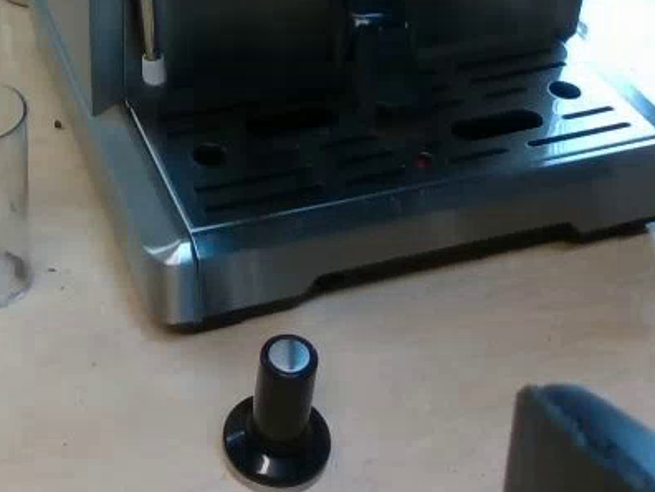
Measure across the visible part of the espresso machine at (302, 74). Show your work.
Real size ~ 32.7 cm
Opposite edges: (55, 74), (604, 74)
Apparent size = 604 - 55 = 549 px
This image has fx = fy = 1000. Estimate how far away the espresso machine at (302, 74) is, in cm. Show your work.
Depth = focal length * real size / apparent size = 1000 * 32.7 / 549 = 59.6 cm
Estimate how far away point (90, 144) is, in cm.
57.1
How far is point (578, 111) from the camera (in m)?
0.571
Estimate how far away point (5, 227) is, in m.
0.490
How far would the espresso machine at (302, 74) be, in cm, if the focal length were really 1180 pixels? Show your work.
Depth = focal length * real size / apparent size = 1180 * 32.7 / 549 = 70.3 cm
